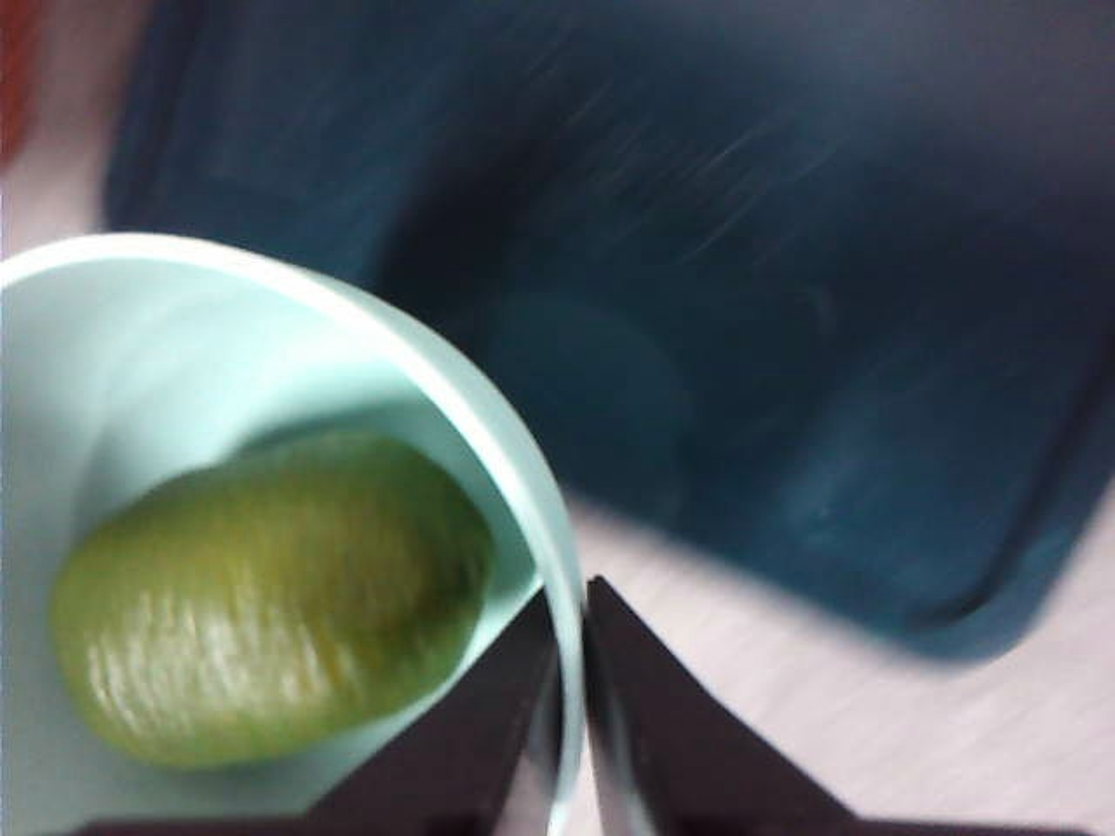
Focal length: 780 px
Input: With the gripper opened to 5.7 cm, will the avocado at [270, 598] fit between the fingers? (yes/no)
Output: Yes
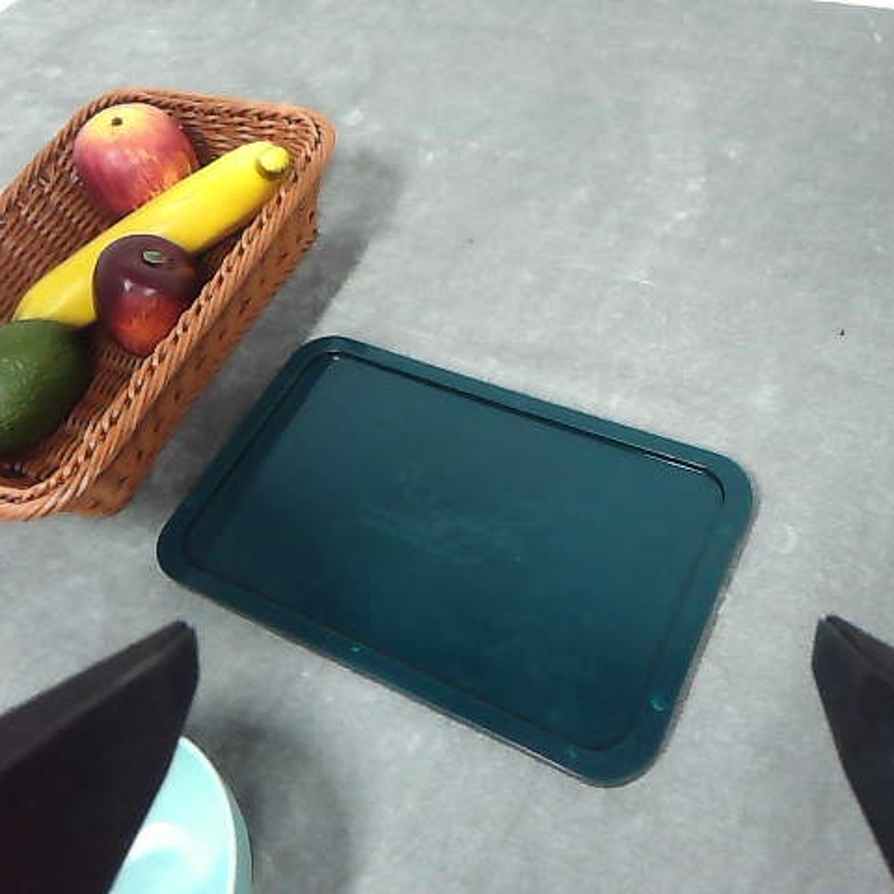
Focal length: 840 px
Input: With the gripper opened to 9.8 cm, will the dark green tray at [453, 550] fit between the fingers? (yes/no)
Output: No
